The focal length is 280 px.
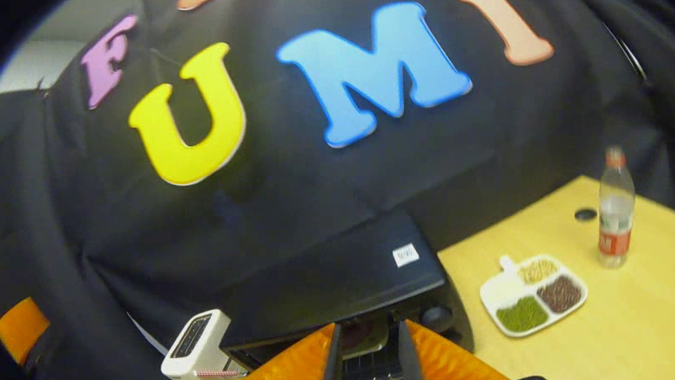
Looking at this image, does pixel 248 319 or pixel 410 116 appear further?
pixel 410 116

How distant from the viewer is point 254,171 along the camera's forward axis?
51.5cm

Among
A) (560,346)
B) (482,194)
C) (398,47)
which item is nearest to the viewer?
(560,346)

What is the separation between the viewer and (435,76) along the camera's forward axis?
17.66 inches

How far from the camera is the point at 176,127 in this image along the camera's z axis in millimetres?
488

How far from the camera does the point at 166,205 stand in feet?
1.771

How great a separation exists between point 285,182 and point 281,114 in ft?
0.488

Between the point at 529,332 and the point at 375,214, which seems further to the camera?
the point at 375,214

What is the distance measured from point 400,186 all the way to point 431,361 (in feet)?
1.478

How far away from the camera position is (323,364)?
0.093m

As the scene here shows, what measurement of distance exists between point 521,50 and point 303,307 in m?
0.700

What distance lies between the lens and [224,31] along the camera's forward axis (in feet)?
1.431

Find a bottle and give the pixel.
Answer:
[614, 208]

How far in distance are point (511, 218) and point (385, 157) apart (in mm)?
366

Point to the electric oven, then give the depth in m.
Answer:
(334, 285), 0.345 m

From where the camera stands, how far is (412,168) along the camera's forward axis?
50.7 centimetres

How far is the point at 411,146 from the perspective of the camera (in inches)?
19.45

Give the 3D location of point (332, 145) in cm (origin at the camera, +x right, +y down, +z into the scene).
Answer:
(-1.0, -9.6, 49.8)

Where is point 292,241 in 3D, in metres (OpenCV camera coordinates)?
(-0.099, 0.124, 0.559)
